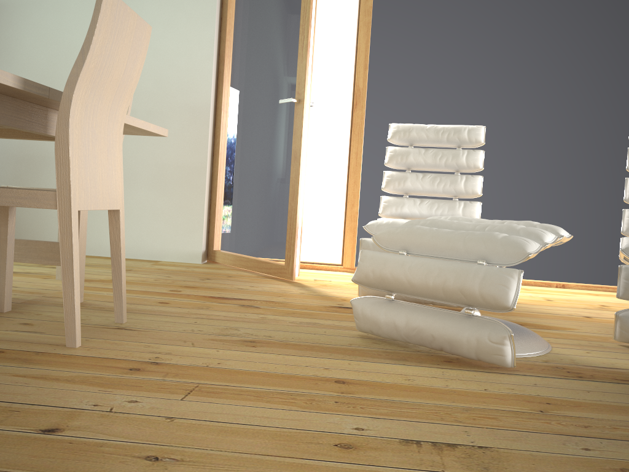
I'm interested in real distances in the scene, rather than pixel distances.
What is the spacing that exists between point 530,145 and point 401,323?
2.30 meters

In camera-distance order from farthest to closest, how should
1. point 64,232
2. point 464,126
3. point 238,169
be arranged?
point 238,169 > point 464,126 > point 64,232

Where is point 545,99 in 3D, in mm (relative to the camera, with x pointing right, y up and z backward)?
(1509, 785, -3552)

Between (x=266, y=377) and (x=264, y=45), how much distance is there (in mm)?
2403

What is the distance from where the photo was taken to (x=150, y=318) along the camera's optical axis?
6.45 feet

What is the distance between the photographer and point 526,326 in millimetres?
2262

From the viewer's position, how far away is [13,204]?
5.03ft

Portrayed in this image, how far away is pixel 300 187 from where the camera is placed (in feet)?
9.85

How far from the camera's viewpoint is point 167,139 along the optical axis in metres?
3.60

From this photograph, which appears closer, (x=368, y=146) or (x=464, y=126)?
(x=464, y=126)

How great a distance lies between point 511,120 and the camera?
3.57 m

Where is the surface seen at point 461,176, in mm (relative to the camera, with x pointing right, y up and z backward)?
(830, 243, -3084)

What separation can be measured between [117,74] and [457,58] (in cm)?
252

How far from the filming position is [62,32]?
11.9 feet

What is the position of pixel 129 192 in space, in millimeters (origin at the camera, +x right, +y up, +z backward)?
(-1229, 180, -3625)

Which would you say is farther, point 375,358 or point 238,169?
point 238,169

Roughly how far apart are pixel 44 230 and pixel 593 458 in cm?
356

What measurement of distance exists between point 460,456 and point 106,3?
1.45 meters

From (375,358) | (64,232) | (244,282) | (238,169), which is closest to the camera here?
(64,232)

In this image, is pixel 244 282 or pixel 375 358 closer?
pixel 375 358

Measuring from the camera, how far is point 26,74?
144 inches

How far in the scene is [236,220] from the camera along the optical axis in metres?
3.48

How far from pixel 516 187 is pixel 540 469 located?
111 inches
